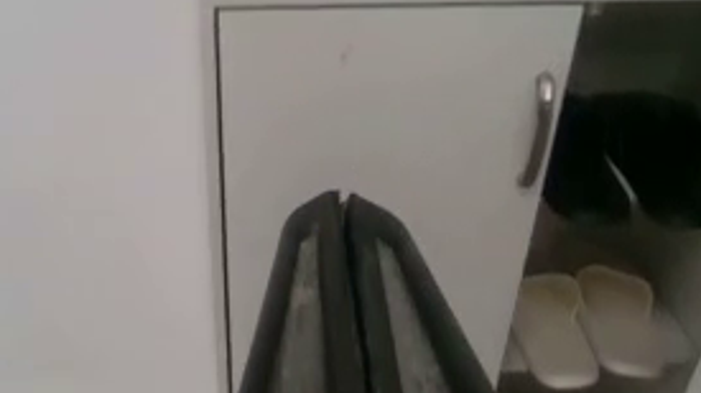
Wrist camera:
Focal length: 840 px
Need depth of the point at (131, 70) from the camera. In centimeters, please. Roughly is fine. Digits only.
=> 82
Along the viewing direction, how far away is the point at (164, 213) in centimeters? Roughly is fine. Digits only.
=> 92
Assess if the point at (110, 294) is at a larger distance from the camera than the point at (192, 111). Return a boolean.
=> true
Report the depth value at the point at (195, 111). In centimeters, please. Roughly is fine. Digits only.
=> 83
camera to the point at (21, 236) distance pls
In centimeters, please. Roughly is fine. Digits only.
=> 90
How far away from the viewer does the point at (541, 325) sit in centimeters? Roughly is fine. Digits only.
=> 87
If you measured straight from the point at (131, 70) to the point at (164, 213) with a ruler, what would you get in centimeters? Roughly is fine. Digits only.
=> 17
